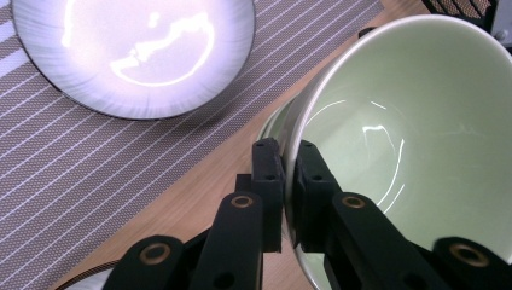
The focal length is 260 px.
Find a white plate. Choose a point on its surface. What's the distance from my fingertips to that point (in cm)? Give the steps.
Where the fingertips would meet: at (280, 161), depth ≈ 11.2 cm
White plate: at (143, 57), depth ≈ 22.8 cm
Ahead = object depth - fingertip depth = 22.8 - 11.2 = 11.6 cm
Right of the fingertips ≈ -10.9 cm
Down from the fingertips ≈ -8.4 cm
Total distance = √(ahead² + right² + down²) = √(11.6² + (-10.9)² + (-8.4)²) = 18.0 cm
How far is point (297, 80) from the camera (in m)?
0.269
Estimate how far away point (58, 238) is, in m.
0.208
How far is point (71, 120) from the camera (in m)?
0.216
